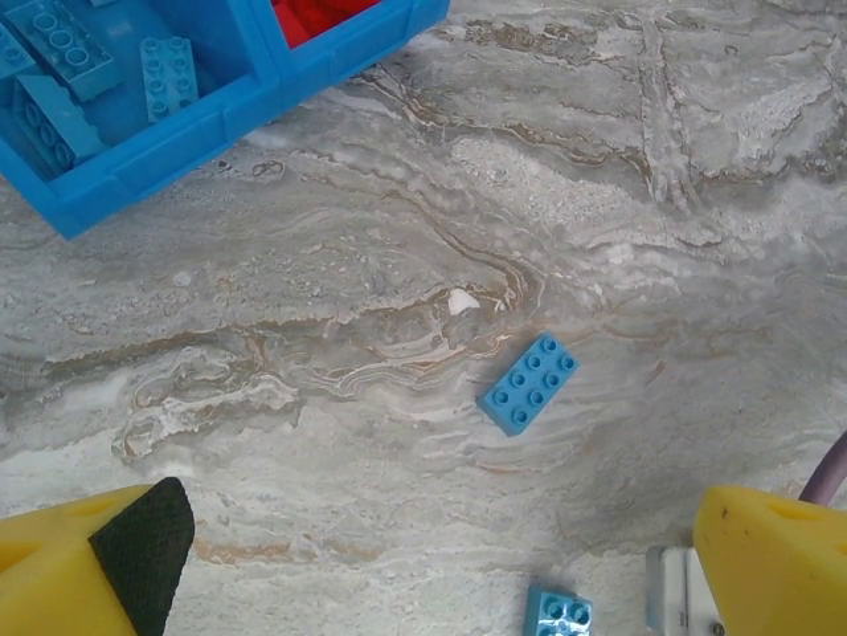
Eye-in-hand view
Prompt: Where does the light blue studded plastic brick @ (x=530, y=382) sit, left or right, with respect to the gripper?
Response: right

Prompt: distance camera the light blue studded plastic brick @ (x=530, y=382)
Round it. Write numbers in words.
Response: thirty-three centimetres

